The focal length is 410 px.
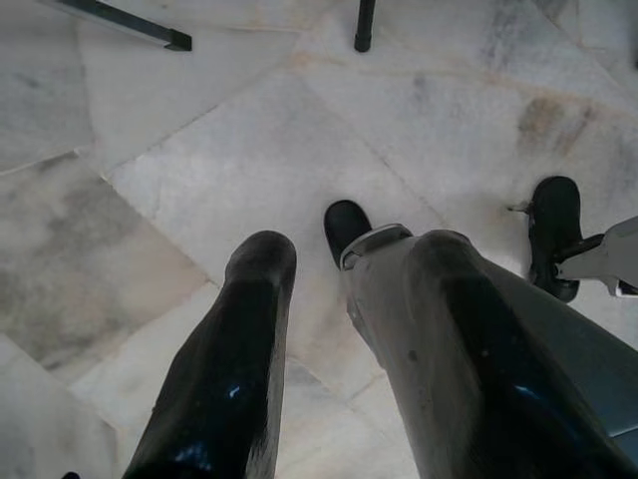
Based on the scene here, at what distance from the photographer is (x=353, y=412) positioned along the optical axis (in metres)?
0.650

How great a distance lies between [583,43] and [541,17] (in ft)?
0.234

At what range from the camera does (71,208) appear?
598mm

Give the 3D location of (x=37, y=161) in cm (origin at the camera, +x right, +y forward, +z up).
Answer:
(-42.4, 58.9, 11.5)

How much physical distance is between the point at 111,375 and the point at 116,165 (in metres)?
0.326

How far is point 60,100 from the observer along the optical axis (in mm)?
577

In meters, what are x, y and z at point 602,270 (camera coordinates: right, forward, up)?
(0.327, 0.478, -0.037)

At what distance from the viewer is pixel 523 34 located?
578 mm

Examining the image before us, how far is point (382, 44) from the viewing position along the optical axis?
0.576 metres

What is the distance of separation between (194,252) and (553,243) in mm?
523

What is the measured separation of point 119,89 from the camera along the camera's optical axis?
0.575 m

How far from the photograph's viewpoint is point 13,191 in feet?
1.951

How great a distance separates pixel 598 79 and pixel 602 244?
27.1cm

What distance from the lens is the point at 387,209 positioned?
0.610 meters

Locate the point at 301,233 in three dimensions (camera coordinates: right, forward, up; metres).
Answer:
(-0.036, 0.610, 0.009)

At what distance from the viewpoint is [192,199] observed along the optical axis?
0.600 metres

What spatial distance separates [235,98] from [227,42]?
0.254 feet

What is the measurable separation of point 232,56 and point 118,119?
18.9 centimetres
